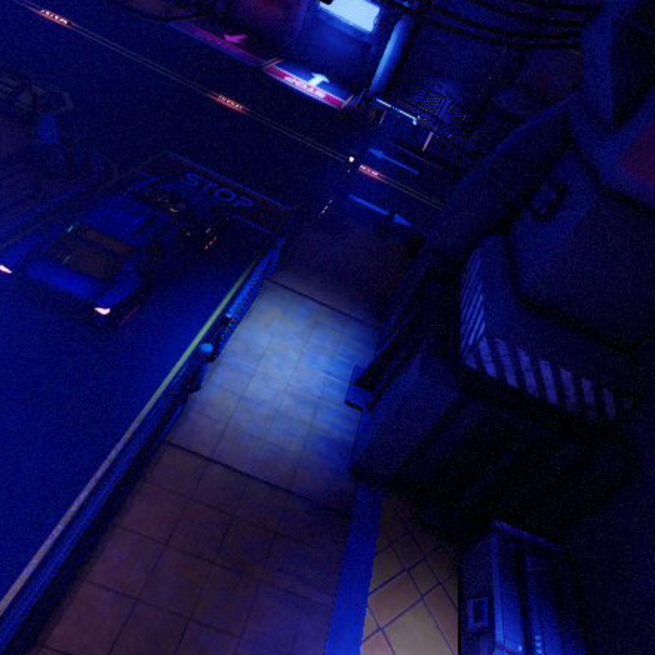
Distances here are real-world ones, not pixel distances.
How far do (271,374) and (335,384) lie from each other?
1.38 m

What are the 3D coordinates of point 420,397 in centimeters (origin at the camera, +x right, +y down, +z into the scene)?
(146, 106, 735)

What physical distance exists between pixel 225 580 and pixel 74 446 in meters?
3.06

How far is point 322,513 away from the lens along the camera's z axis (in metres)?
8.17

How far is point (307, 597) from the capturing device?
23.7 feet

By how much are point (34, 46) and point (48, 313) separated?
42.2 ft

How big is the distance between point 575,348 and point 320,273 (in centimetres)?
732

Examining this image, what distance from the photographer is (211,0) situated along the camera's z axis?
88.3 ft

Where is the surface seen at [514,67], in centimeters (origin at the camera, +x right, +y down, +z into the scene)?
(1017, -1413, 2371)

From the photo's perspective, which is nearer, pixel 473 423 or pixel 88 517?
pixel 88 517

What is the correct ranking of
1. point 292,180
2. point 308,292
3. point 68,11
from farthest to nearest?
point 68,11 → point 292,180 → point 308,292

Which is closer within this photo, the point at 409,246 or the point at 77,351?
the point at 77,351

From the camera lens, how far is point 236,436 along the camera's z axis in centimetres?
861

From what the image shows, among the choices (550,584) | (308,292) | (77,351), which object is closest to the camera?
(550,584)

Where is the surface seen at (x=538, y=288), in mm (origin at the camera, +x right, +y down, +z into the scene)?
(3144, -597, 6744)

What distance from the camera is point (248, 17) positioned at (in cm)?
2773

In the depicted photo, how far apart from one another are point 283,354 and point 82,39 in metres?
16.6

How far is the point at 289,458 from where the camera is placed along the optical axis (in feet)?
28.4

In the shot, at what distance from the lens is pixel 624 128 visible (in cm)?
522

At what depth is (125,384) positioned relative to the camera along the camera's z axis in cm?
881

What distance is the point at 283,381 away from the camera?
982 centimetres

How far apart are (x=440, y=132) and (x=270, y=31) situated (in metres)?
26.7
